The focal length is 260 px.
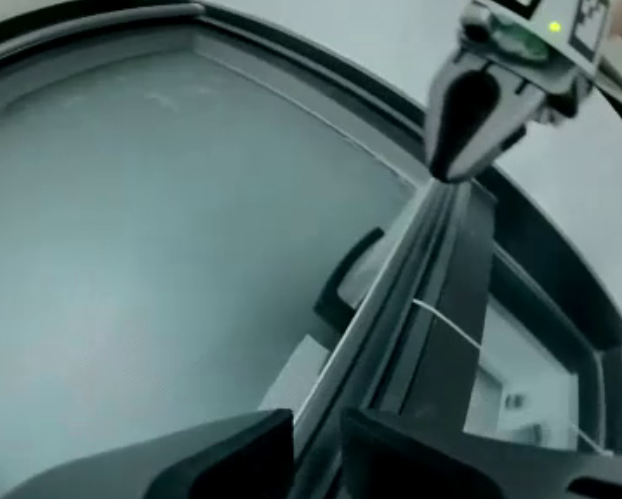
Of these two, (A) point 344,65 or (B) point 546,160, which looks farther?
(A) point 344,65

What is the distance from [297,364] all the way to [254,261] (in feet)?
0.39

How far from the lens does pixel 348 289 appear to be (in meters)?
0.26

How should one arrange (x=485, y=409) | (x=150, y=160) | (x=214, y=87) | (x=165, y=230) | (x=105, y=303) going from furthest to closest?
(x=485, y=409)
(x=214, y=87)
(x=150, y=160)
(x=165, y=230)
(x=105, y=303)

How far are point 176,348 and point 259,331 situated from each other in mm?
77

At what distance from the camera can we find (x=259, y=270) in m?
0.28

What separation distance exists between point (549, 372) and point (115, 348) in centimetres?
98.0

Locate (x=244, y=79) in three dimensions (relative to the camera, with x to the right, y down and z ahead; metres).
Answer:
(-0.153, -0.395, 0.557)

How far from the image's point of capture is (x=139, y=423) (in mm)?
158

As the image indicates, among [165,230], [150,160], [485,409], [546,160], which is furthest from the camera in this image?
[485,409]

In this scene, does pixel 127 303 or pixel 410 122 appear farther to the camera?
pixel 410 122

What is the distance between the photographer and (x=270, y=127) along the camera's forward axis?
455mm

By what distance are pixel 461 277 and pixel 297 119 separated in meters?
0.42

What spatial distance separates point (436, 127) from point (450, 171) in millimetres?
40

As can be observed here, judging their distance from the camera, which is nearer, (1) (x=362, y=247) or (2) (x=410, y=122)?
(1) (x=362, y=247)

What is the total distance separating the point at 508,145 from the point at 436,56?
380 mm

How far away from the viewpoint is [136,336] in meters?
0.20

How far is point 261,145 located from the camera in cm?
41.3

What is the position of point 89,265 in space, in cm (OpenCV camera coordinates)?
(-22.0, 0.9, 21.8)

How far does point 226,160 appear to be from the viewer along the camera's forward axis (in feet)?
1.20

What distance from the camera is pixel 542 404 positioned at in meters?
0.55

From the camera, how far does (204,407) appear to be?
182 mm

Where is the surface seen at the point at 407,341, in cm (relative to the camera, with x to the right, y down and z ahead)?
(7.6, 7.1, 18.9)
